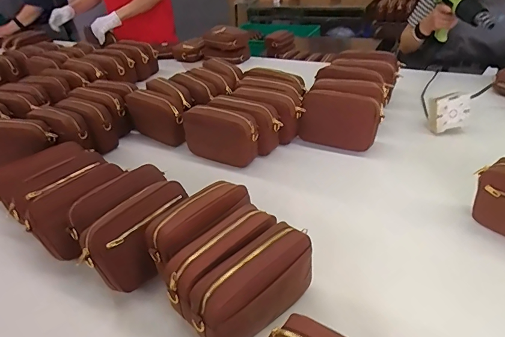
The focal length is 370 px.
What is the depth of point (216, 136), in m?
0.897
